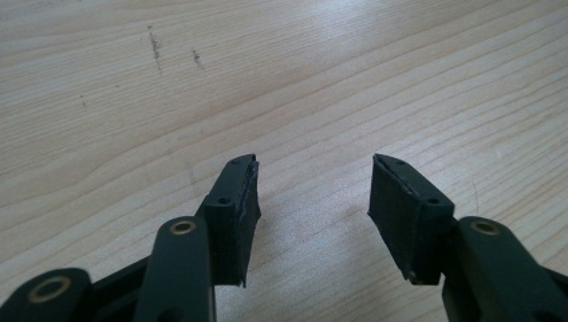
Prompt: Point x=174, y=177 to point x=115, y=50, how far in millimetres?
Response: Approx. 94 mm.

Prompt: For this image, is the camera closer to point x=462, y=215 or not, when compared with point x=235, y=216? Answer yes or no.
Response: No.

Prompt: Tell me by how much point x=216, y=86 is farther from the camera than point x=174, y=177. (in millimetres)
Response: Approx. 22 mm.

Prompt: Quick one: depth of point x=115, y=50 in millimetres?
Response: Approx. 168 mm.

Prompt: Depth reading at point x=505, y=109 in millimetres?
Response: Approx. 141 mm.

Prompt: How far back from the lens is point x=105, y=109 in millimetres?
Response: Approx. 150 mm.

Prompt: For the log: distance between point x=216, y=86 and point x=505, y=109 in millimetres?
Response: Approx. 146 mm.

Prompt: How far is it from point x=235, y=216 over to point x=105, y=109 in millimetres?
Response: Approx. 121 mm.

